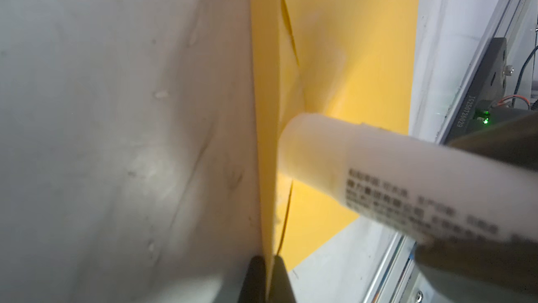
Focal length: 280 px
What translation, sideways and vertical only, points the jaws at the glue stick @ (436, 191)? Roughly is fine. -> You'd go 4 cm to the right and 4 cm up.
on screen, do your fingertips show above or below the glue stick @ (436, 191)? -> In the photo, the fingertips are below the glue stick @ (436, 191).
